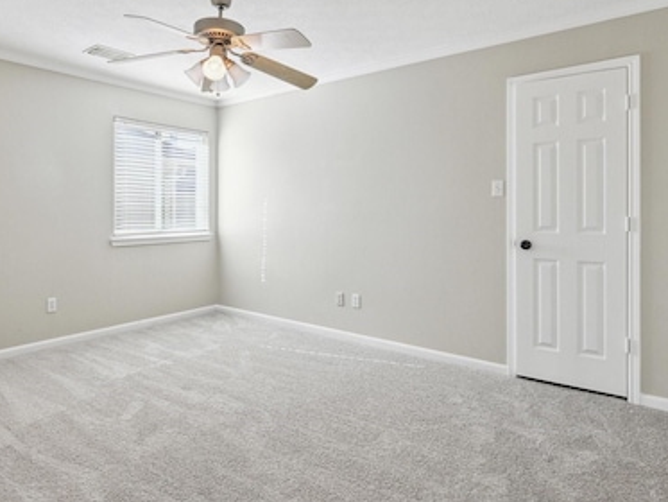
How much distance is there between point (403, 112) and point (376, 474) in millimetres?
2858

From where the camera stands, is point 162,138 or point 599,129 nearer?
point 599,129

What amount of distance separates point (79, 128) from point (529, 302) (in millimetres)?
3977

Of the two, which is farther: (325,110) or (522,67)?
(325,110)

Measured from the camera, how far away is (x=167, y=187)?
5023 millimetres

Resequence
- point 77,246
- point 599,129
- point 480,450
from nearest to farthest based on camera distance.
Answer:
point 480,450 → point 599,129 → point 77,246

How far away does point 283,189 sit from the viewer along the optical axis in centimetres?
500

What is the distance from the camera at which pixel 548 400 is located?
11.4 feet

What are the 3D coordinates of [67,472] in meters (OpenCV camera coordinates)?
(-1.26, 1.03, 2.24)

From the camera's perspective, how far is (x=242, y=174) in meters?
5.32

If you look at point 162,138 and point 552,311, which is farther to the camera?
point 162,138

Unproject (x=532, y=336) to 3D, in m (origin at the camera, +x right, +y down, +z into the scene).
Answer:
(1.37, 0.58, 3.78)

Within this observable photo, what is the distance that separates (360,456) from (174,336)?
2.55 metres

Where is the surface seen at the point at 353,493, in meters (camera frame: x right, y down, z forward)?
(0.06, 1.05, 2.27)

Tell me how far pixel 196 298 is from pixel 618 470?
13.3 ft

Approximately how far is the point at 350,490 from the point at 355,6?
8.78 feet

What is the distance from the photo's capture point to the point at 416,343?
4320mm

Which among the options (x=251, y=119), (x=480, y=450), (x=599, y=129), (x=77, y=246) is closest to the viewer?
(x=480, y=450)

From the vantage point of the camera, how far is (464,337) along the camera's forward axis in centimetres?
408

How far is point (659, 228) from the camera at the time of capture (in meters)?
3.30

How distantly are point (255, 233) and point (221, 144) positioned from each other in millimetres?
1150

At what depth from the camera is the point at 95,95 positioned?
167 inches

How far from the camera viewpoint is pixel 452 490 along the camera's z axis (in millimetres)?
2352
